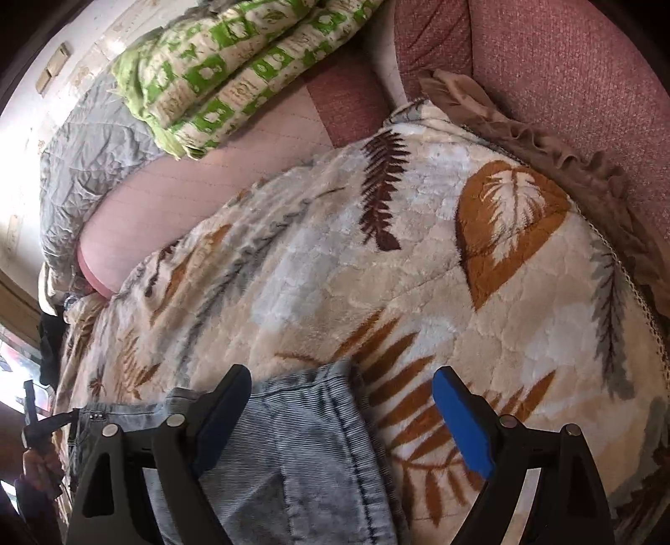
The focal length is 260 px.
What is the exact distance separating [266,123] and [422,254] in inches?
11.26

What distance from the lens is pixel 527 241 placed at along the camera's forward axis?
0.501 ft

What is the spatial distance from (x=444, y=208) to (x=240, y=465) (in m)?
0.260

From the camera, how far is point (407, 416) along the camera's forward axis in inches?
5.49

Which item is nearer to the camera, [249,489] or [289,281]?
[249,489]

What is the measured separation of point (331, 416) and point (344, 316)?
0.072 meters

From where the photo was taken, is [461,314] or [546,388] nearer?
[546,388]

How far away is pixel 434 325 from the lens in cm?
16.0

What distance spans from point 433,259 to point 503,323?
0.070m

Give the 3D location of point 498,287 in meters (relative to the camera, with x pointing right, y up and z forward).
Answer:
(0.109, 0.006, 0.152)

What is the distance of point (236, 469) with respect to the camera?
0.143 metres

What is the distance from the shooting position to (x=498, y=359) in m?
0.133

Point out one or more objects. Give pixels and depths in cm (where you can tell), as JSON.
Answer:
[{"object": "green patterned quilt", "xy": [235, 63]}, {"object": "red cushion", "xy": [565, 84]}, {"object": "grey quilt", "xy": [84, 167]}, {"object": "blanket", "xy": [377, 273], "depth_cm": 19.5}]

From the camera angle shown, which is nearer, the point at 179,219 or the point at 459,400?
the point at 459,400

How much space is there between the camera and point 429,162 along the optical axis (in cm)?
23.9

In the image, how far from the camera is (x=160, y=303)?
0.308 metres

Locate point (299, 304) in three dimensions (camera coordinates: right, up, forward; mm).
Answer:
(-31, -7, 201)

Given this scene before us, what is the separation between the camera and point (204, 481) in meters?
0.134
